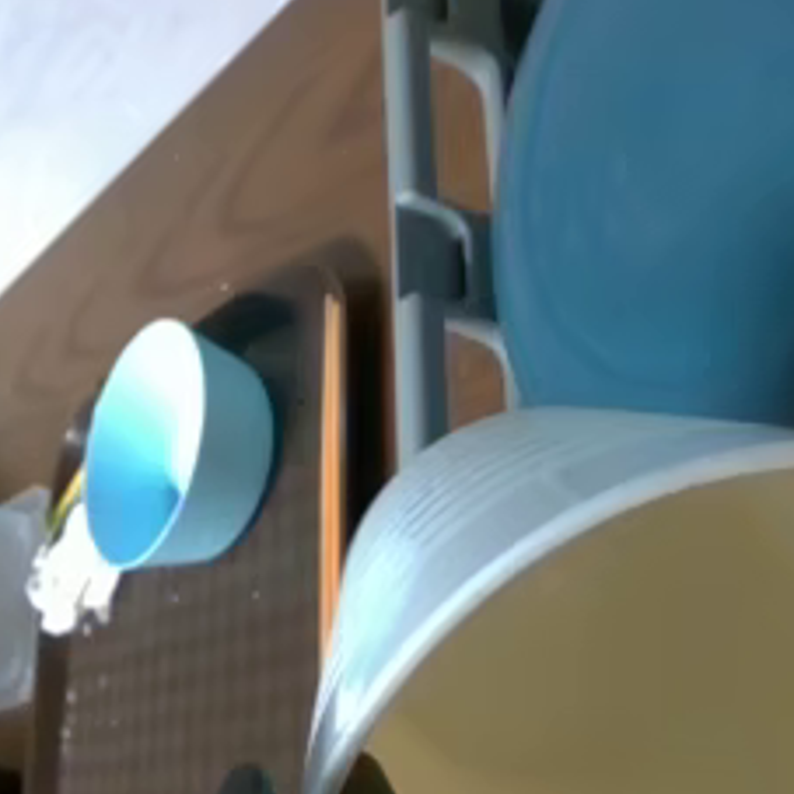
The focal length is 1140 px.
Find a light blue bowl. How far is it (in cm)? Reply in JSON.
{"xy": [155, 428], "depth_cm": 58.0}
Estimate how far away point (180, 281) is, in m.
0.655
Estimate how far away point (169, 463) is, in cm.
58.3
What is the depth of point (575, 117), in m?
0.258
